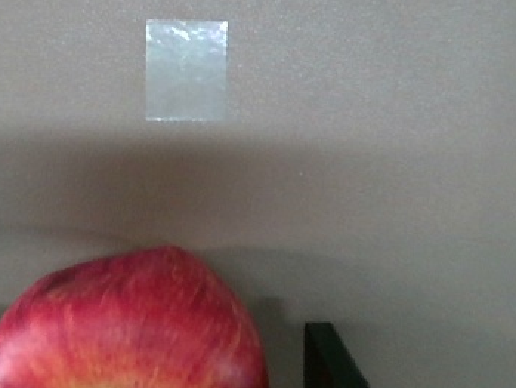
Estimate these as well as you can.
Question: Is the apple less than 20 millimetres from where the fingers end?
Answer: no

